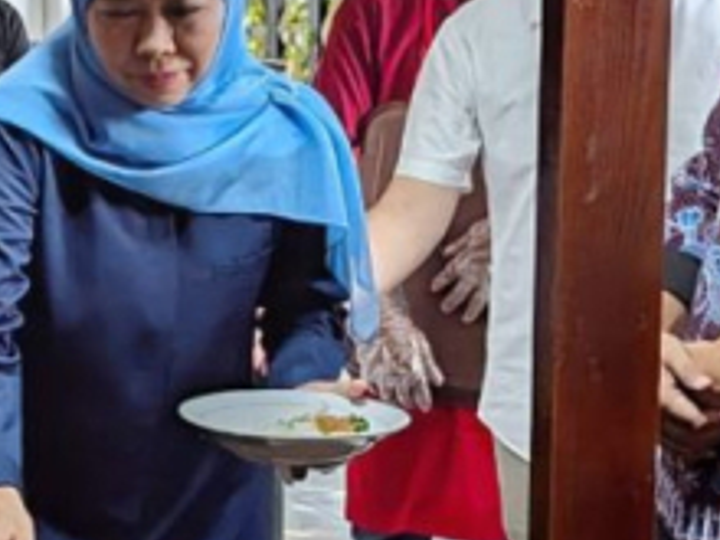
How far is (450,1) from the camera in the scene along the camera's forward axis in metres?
2.43

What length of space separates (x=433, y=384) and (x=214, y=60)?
767mm

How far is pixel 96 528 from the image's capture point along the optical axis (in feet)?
5.94

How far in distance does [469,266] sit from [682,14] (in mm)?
445

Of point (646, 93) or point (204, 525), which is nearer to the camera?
point (646, 93)

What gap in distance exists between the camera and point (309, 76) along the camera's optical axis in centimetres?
291

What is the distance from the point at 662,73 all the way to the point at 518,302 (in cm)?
135

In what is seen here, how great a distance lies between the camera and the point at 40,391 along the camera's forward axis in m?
1.78

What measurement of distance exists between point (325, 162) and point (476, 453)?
74 cm

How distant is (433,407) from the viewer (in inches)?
96.7

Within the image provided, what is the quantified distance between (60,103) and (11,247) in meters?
0.15

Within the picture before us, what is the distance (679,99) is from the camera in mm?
2055

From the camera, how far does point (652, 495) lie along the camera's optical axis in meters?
0.94

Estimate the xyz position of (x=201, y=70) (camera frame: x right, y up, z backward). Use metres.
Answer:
(-0.15, 0.19, -1.80)

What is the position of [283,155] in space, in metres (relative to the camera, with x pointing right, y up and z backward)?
(-0.08, 0.11, -1.83)

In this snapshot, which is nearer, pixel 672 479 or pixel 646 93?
pixel 646 93

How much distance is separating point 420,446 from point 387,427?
2.04 feet

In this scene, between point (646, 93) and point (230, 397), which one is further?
point (230, 397)

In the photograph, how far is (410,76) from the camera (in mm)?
2427

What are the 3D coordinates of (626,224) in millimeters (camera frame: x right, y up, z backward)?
(129, 22, -904)

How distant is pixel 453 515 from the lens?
254 cm
